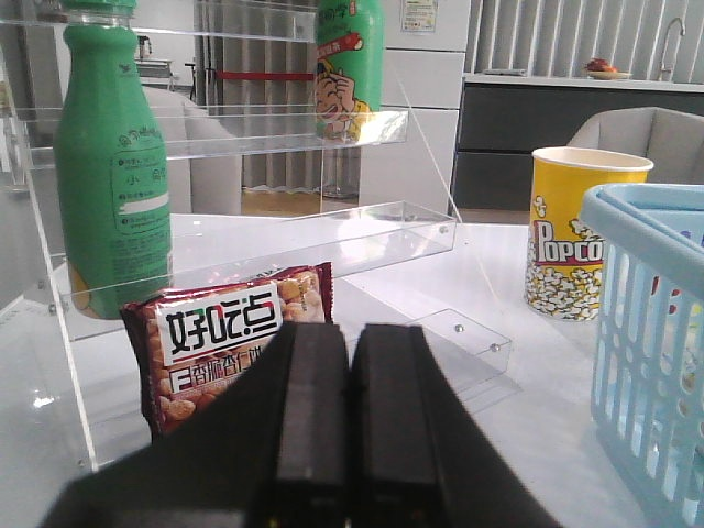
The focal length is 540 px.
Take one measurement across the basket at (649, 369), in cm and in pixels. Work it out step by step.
True size ≈ 22.2 cm
Edge pixels: (641, 184), (641, 504)
Size in pixels = 504 - 184 = 320 px
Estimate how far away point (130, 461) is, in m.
0.065
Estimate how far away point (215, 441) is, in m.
0.071
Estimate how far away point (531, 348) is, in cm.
54.6
